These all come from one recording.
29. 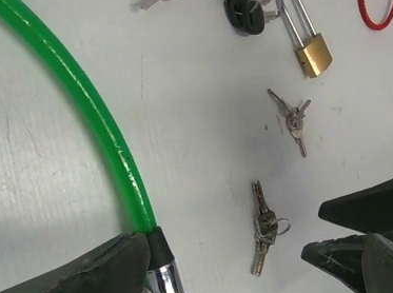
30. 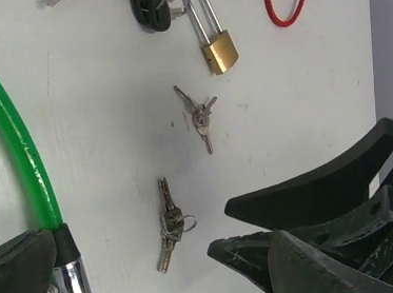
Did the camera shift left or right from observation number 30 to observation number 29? Left
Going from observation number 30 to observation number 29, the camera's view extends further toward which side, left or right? Left
